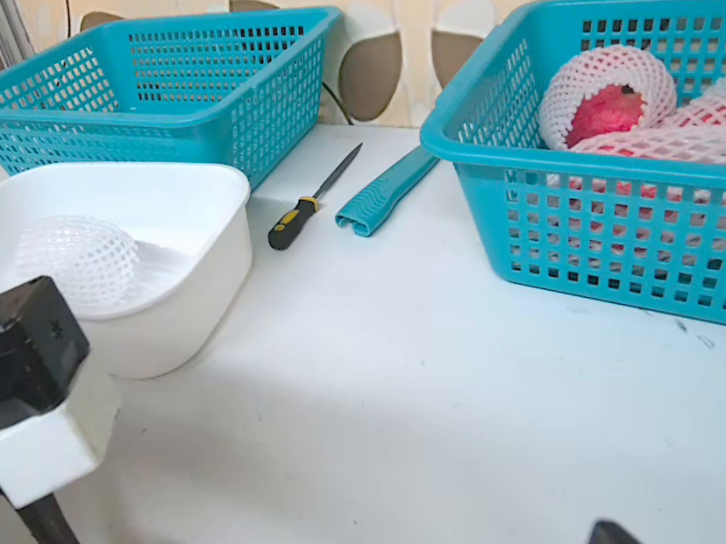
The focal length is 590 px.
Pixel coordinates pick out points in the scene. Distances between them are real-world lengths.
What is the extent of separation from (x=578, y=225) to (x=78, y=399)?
267 millimetres

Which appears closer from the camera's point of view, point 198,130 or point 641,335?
point 641,335

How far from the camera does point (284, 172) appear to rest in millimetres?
550

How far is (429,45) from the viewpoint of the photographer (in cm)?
57.3

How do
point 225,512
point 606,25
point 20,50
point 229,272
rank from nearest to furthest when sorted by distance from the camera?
point 225,512
point 229,272
point 606,25
point 20,50

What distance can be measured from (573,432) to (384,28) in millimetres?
409

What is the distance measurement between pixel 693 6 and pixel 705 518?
13.37 inches

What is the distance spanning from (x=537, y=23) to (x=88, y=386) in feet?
1.44

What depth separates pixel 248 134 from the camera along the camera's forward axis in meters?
0.48

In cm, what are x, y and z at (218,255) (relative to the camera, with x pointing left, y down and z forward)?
(9.6, -1.1, 37.8)

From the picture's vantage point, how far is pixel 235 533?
28.0 centimetres

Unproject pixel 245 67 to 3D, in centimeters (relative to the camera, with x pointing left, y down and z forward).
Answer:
(13.5, -21.6, 63.7)

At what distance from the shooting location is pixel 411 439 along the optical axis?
0.31 metres

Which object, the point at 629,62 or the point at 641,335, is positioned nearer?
the point at 641,335

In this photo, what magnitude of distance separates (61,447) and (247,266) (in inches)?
10.30

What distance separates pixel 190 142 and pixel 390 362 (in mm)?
216

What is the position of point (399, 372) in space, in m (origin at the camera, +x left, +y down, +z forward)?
(-0.018, 0.052, 0.347)

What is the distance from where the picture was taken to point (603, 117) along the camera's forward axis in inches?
15.59

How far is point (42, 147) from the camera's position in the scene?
494mm

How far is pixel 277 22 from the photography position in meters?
0.60

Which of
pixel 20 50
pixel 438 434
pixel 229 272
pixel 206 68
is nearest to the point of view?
pixel 438 434

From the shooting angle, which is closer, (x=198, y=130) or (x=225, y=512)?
(x=225, y=512)

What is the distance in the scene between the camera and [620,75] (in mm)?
398
